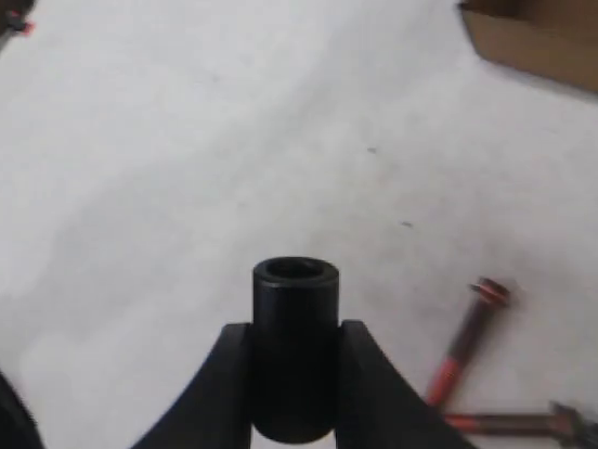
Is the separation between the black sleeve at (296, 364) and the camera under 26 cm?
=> Yes.
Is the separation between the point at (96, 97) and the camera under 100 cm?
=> Yes.
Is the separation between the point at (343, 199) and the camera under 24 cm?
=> No.
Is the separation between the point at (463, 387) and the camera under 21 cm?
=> No.
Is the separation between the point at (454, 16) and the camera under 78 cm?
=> Yes.
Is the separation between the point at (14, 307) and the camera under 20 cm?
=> No.
